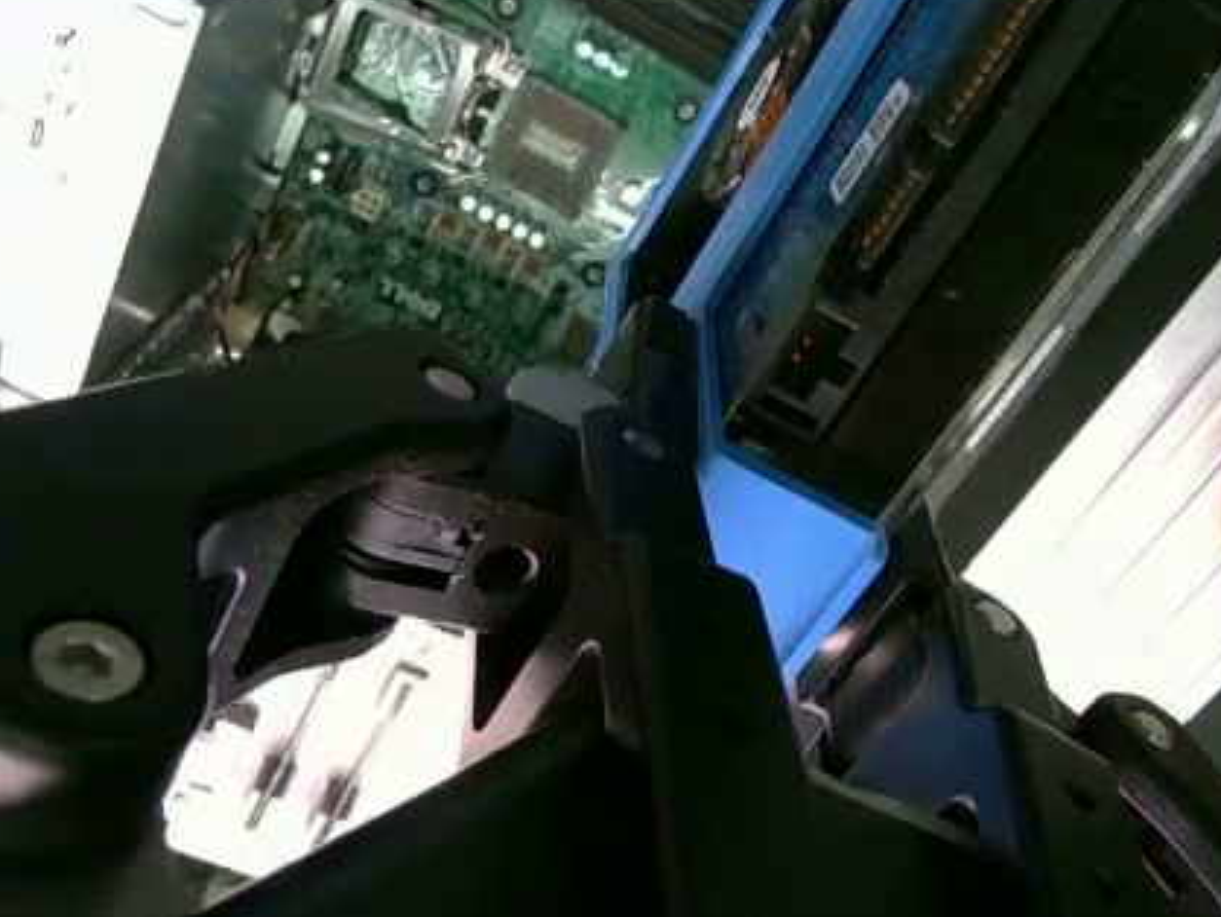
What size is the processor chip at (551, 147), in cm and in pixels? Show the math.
Actual size: about 4.1 cm
Edge pixels: (502, 121), (600, 174)
Size in the image = sqrt((600 - 502)^2 + (174 - 121)^2) = 111 px
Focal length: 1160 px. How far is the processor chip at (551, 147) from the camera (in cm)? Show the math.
Distance = focal length * actual size / size in the image = 1160 * 4.1 / 111 = 42.8 cm
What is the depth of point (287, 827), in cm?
63.4
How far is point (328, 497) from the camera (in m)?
0.094
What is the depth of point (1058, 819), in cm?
9.3
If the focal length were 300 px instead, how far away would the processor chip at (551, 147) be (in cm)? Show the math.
Distance = focal length * actual size / size in the image = 300 * 4.1 / 111 = 11.1 cm
